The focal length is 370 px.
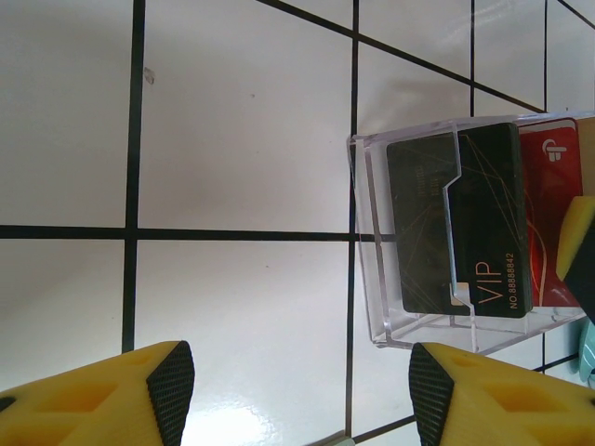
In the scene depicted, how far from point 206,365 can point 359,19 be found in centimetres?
17.5

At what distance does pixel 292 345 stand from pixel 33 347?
0.094 metres

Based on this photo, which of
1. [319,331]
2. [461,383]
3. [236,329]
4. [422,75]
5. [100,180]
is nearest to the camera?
[461,383]

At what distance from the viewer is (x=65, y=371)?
0.377 feet

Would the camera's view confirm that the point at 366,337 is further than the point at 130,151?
Yes

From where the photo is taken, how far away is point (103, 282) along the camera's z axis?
121 millimetres

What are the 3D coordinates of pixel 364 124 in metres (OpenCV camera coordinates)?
(0.035, -0.051, 0.184)

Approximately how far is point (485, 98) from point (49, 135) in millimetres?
248

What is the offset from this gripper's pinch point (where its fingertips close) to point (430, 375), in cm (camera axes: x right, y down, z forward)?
(2.8, -0.1, -1.4)

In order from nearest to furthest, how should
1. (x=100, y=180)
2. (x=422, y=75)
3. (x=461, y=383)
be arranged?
(x=461, y=383)
(x=100, y=180)
(x=422, y=75)

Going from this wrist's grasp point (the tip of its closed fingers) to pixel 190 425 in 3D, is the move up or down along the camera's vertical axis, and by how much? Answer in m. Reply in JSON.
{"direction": "down", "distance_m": 0.040}

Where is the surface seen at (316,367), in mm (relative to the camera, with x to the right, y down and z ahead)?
(9, 65, 167)

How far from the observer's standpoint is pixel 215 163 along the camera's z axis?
142mm

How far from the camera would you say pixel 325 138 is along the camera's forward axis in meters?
0.171

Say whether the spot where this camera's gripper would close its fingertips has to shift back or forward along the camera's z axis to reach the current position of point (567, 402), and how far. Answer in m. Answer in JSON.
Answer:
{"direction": "back", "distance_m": 0.032}

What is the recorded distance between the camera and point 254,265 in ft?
0.495

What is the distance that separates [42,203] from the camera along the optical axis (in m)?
0.112

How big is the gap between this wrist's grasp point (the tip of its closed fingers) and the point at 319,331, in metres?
0.076

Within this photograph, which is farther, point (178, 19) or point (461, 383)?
point (178, 19)

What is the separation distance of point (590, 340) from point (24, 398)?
0.392 metres

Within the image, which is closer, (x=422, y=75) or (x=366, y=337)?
(x=366, y=337)

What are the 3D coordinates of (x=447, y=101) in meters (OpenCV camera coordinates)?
(0.092, -0.075, 0.221)

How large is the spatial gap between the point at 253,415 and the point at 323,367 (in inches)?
1.49

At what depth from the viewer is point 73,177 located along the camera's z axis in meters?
0.117

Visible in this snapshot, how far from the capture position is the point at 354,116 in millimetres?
181

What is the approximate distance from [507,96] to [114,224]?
0.266 m

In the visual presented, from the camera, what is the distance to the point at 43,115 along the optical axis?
0.112 meters
